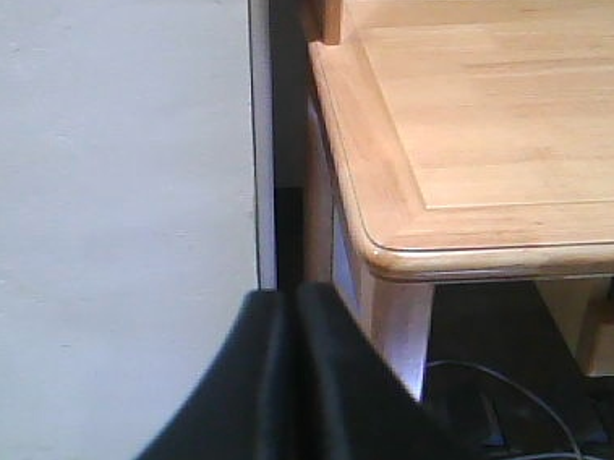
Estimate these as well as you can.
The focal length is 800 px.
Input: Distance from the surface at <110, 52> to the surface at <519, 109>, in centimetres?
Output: Approximately 34 centimetres.
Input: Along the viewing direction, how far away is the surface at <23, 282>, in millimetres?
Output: The depth is 808 millimetres.
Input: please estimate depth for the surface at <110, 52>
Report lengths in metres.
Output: Depth: 0.67 metres.
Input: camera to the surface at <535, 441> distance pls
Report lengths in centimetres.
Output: 131 centimetres, roughly.
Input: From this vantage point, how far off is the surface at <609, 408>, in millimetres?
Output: Its depth is about 1359 millimetres.
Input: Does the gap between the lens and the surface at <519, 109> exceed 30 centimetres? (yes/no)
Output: Yes.
